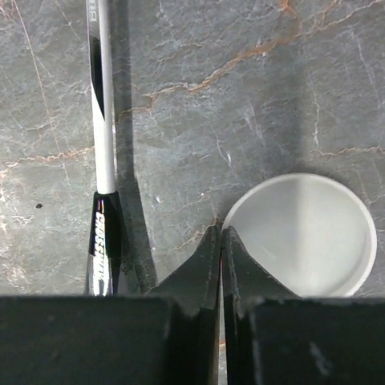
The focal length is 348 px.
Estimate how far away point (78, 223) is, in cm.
15.7
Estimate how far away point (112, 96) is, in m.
0.138
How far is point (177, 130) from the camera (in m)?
0.142
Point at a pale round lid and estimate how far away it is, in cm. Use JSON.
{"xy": [312, 236], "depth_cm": 15.3}
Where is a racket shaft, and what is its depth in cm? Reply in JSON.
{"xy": [102, 120], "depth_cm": 12.9}
